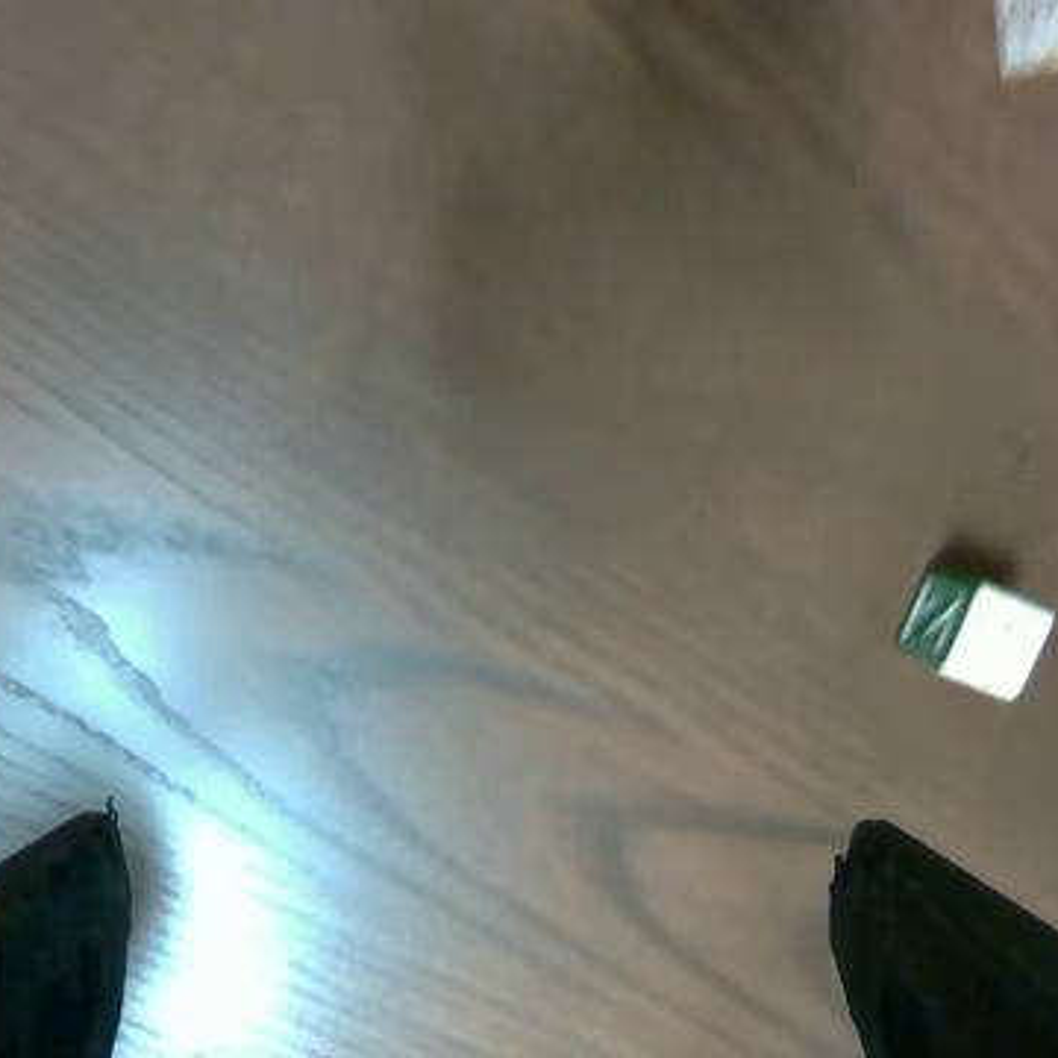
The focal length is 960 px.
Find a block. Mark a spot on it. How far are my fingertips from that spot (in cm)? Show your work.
Where the fingertips would meet: at (473, 868), depth ≈ 9.5 cm
Block: at (977, 630), depth ≈ 30.3 cm
Ahead = object depth − fingertip depth = 30.3 − 9.5 = 20.8 cm
Right of the fingertips ≈ 15.8 cm
Down from the fingertips ≈ -0.2 cm
Distance = √(ahead² + right² + down²) = √(20.8² + 15.8² + (-0.2)²) = 26.1 cm
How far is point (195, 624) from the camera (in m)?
0.295
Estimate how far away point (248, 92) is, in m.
0.274
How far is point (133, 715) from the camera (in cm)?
29.7
